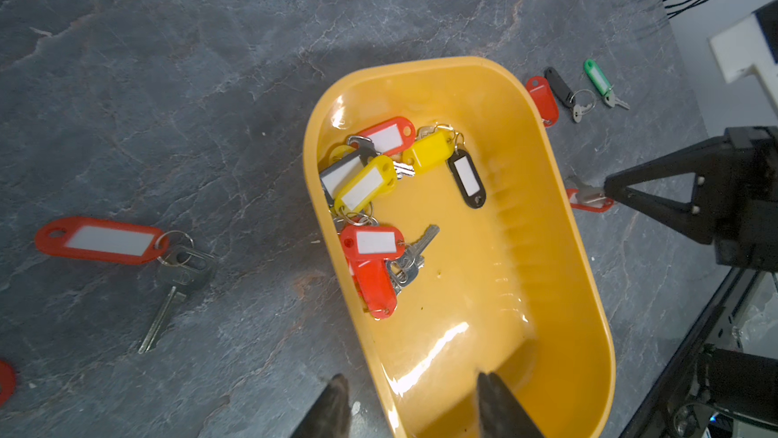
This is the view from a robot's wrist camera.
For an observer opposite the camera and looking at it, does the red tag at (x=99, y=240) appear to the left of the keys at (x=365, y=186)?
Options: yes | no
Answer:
no
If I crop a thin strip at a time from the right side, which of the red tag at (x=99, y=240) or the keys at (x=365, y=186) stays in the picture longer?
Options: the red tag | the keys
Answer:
the red tag
